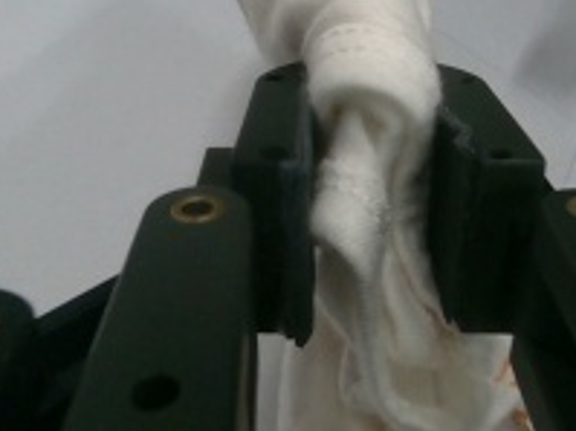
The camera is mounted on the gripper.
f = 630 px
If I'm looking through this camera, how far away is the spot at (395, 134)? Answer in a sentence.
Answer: The spot at (395, 134) lies at roughly 9.4cm from the camera.
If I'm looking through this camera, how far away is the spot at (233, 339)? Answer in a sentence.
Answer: The spot at (233, 339) lies at roughly 5.8cm from the camera.
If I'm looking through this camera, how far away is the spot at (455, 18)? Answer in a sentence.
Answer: The spot at (455, 18) lies at roughly 26.6cm from the camera.
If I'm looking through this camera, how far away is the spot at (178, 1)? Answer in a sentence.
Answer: The spot at (178, 1) lies at roughly 23.5cm from the camera.
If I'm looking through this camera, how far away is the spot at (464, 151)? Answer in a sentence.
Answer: The spot at (464, 151) lies at roughly 8.5cm from the camera.
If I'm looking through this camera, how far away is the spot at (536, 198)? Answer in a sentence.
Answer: The spot at (536, 198) lies at roughly 8.2cm from the camera.
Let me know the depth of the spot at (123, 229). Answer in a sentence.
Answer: Along the camera's viewing axis, the spot at (123, 229) is 19.4cm out.
